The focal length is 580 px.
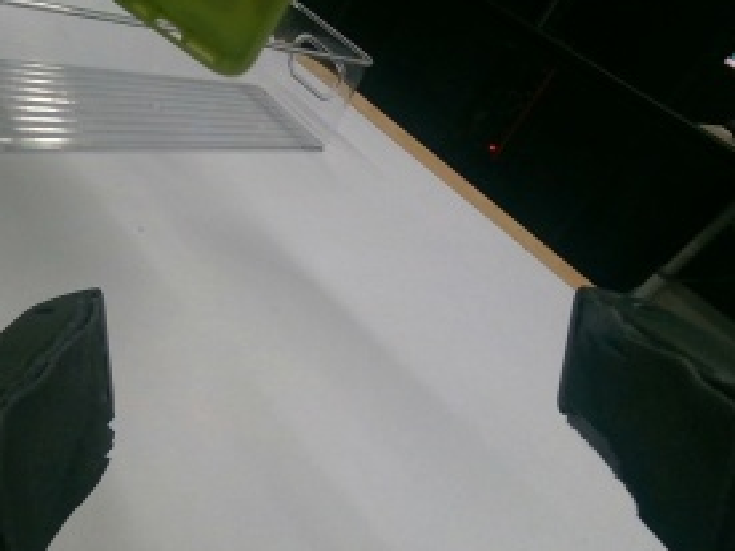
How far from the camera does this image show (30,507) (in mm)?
62

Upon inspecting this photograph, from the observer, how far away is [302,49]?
36.7 centimetres

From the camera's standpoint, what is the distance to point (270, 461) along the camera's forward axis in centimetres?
20.4

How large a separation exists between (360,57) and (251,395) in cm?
27.2

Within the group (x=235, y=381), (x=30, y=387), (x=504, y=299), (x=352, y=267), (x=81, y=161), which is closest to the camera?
(x=30, y=387)

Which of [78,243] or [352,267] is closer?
[78,243]

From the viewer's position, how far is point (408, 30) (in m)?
1.52

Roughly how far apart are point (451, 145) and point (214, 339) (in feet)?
5.05

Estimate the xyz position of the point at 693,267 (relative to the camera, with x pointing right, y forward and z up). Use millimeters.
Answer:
(813, 1582, 19)

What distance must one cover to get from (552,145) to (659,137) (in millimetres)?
755

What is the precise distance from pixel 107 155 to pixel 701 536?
11.83 inches

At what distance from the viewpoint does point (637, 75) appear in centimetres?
151.6

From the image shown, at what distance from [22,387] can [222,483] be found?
0.14 meters

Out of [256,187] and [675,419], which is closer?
[675,419]

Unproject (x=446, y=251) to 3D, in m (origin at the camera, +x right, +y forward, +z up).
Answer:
(0.052, 0.405, 0.016)

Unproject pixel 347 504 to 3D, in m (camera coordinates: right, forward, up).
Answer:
(-0.008, 0.207, -0.082)

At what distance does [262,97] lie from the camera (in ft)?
1.49

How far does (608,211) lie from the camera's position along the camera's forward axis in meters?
1.66

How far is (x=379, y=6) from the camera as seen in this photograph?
59.97 inches

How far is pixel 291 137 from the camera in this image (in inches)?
16.67

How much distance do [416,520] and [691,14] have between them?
158.3cm

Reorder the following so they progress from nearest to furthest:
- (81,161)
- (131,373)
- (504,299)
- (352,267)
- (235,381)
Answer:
(131,373) < (235,381) < (81,161) < (352,267) < (504,299)

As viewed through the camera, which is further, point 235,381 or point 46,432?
point 235,381
